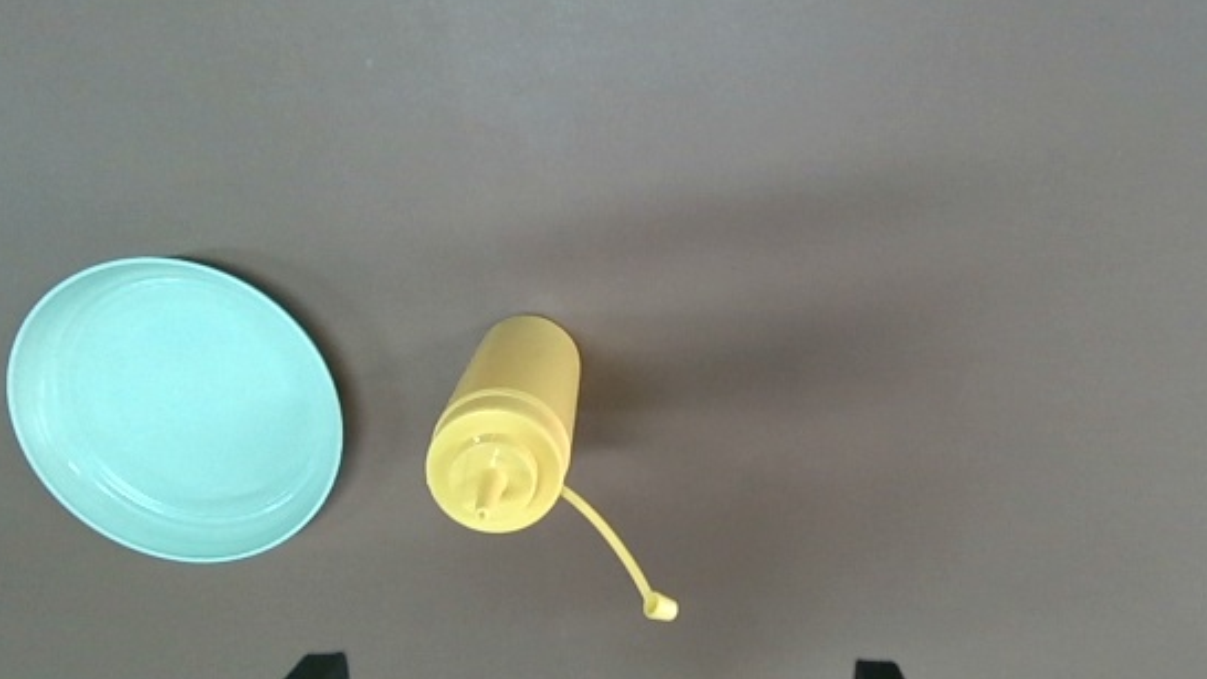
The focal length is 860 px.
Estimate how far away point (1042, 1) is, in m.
0.476
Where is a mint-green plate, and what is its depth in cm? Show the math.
Position in the image: (171, 401)
Edges: (9, 410), (339, 410)
Span in pixels = 339 - 9 = 330 px
Physical span ≈ 19.6 cm
Distance = focal length * physical span / span in pixels = 860 * 19.6 / 330 = 51.1 cm
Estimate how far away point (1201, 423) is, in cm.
56.2
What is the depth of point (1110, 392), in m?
0.553
